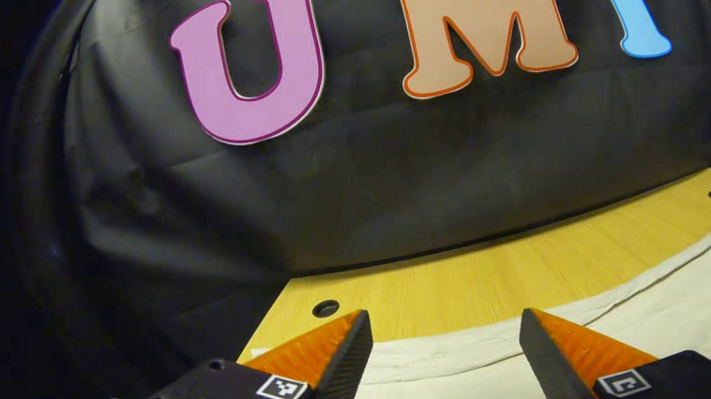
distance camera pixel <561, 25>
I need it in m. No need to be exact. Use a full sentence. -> The distance from the camera to pixel <561, 25> comes out to 0.32 m.
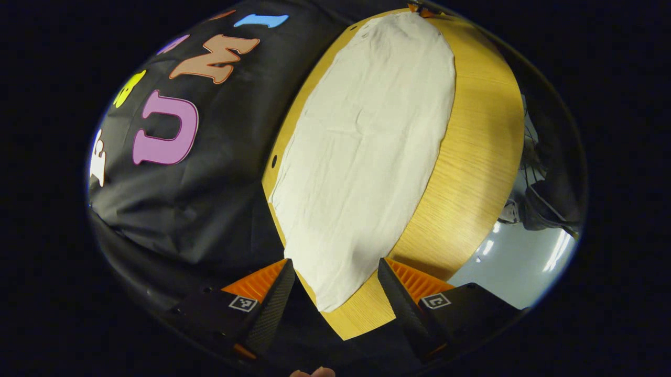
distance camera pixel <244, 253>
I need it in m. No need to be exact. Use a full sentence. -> The distance from the camera to pixel <244, 253> comes out to 0.65 m.
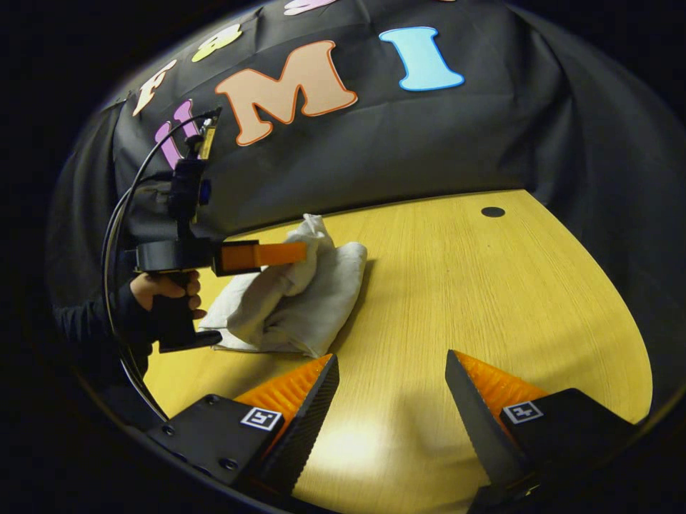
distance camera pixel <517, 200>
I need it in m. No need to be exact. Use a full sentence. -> The distance from the camera to pixel <517, 200> comes out to 0.42 m.
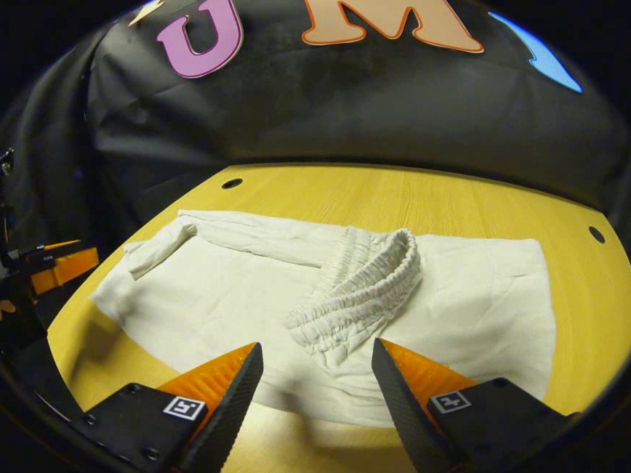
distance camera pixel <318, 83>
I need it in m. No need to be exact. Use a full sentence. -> The distance from the camera to pixel <318, 83> comes out to 0.38 m.
